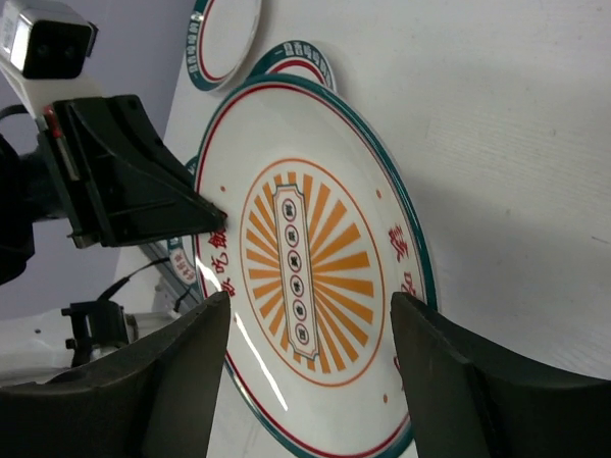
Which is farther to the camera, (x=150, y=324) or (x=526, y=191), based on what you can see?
(x=150, y=324)

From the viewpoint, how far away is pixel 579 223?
26.5cm

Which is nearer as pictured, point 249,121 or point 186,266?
point 249,121

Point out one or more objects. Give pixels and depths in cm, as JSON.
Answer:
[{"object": "orange-centred plate", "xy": [302, 265], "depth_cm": 20.3}]

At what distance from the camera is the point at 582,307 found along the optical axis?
0.852 feet

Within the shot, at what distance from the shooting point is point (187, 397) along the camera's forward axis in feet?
0.33

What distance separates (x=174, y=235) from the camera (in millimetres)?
272

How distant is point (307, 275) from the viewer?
0.20m

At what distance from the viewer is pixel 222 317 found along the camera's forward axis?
0.451 feet

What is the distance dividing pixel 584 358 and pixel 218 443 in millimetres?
468

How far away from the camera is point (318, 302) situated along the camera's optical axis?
196 millimetres

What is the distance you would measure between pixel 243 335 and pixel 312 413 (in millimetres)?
75

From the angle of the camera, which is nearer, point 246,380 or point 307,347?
point 307,347

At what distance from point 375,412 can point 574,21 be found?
0.971ft

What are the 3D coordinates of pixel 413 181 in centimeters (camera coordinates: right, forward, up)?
(9.8, 36.1, 4.3)

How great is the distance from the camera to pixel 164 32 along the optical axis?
0.73 metres

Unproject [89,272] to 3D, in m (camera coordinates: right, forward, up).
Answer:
(-0.440, 0.819, -0.089)

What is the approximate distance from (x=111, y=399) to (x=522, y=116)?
324 mm
